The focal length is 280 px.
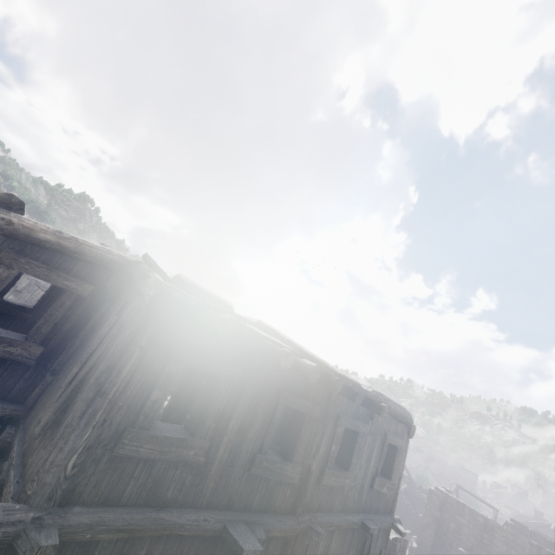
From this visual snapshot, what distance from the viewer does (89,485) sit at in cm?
324

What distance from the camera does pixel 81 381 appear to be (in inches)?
145

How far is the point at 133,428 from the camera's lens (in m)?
3.50

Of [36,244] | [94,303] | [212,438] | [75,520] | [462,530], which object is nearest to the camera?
[75,520]

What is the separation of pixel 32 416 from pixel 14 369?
0.86 m

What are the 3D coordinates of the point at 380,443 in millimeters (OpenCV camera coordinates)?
(2819, 4556, 7613)

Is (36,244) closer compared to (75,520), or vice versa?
(75,520)

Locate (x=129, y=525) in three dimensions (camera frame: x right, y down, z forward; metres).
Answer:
(-1.80, 3.02, 3.38)

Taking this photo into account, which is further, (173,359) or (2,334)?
(2,334)

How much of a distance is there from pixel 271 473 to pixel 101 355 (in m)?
3.58

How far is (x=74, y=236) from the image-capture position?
5.00m

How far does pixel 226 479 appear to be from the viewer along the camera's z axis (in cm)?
447

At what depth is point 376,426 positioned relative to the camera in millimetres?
7480

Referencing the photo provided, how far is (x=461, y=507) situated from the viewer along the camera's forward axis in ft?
82.6

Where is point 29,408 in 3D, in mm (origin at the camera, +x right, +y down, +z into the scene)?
(-4001, 2116, 4469)

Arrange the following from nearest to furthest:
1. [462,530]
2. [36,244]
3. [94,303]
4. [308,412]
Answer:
[36,244], [94,303], [308,412], [462,530]

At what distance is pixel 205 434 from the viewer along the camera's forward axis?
420 centimetres

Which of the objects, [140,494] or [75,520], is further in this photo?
[140,494]

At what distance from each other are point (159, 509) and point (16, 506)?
5.32 feet

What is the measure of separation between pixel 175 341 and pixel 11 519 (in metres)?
2.22

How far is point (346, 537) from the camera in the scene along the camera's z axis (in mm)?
6555

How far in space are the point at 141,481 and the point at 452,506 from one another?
33.8 metres

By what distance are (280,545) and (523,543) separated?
30156 millimetres
